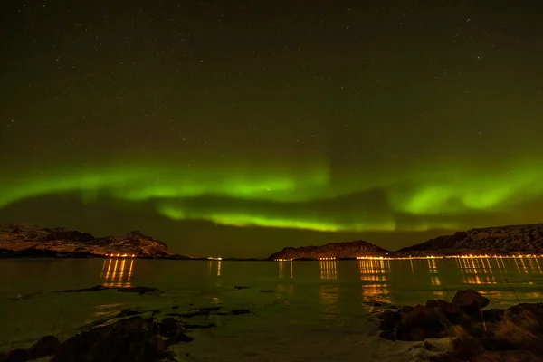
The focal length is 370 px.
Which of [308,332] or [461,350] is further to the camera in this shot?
[308,332]

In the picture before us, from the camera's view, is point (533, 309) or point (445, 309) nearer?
point (533, 309)

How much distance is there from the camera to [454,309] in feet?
49.8

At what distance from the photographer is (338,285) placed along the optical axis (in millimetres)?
44125

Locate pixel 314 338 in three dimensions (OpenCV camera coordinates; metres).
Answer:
(1.66, 6.07, 14.24)

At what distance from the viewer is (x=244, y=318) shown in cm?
1939

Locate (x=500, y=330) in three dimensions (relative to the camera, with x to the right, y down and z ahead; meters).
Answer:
(6.62, 4.34, 10.66)

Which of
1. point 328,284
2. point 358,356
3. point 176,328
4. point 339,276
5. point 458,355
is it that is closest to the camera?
point 458,355

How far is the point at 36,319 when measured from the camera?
785 inches

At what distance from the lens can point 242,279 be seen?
5909 cm

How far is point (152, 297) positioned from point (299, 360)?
21.1 metres

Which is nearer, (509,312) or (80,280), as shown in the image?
(509,312)

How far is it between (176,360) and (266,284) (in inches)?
1425

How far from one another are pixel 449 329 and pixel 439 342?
0.96 meters

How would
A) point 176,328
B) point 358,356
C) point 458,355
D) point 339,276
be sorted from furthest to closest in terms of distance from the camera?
point 339,276 → point 176,328 → point 358,356 → point 458,355

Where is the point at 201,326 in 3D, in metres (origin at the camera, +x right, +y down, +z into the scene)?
(-3.19, 6.61, 16.75)

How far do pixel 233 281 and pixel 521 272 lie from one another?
181 ft

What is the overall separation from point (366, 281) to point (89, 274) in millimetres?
47914

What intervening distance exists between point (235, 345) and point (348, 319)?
7.73 meters

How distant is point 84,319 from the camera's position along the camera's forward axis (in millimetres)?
19688

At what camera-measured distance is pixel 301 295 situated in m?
32.2

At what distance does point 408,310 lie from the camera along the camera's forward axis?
16.5m

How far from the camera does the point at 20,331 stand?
1666 centimetres
